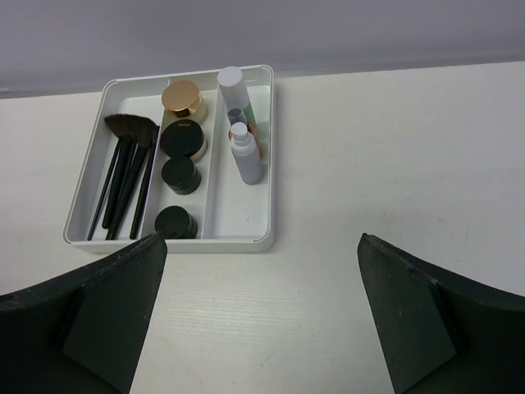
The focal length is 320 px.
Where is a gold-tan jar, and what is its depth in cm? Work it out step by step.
Location: (181, 97)
Edge pixels: (169, 85), (204, 121)
Apparent span = sqrt((204 - 169)^2 + (121 - 85)^2) = 50 px
Actual span: about 7.1 cm
Distance = focal length * actual span / apparent span = 320 * 7.1 / 50 = 45.4 cm
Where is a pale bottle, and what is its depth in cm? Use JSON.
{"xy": [246, 154], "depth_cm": 37.0}
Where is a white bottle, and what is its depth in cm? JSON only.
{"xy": [231, 86], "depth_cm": 36.2}
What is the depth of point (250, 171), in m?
0.404
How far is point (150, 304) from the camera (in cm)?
13.2
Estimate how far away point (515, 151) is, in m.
0.403
